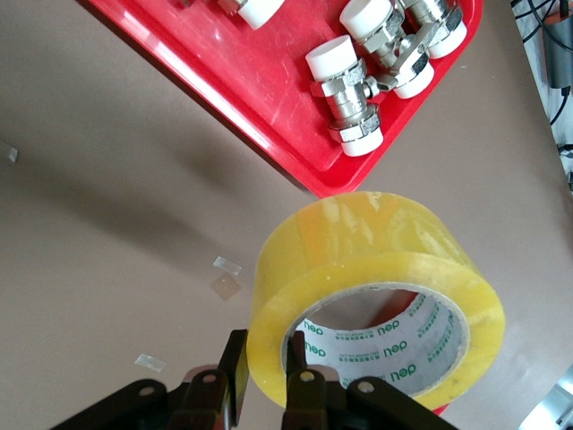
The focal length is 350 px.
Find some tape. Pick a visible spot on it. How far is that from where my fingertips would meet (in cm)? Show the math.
Where the fingertips would meet: at (267, 350), depth ≈ 16.4 cm
Tape: at (351, 244), depth ≈ 12.1 cm
Ahead = object depth − fingertip depth = 12.1 − 16.4 = -4.3 cm
Right of the fingertips ≈ 3.2 cm
Down from the fingertips ≈ -5.3 cm
Distance = √(ahead² + right² + down²) = √((-4.3)² + 3.2² + (-5.3)²) = 7.5 cm
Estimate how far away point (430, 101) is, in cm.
40.7
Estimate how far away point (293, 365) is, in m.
0.13
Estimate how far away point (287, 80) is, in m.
0.32
